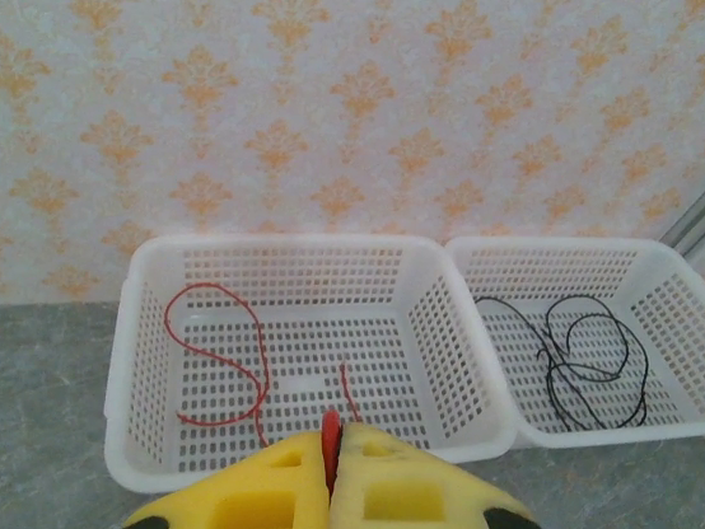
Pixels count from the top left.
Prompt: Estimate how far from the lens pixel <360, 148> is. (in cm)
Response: ~49.8 cm

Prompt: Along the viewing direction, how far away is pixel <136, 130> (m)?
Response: ~0.431 m

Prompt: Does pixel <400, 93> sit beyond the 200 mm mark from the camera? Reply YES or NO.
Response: YES

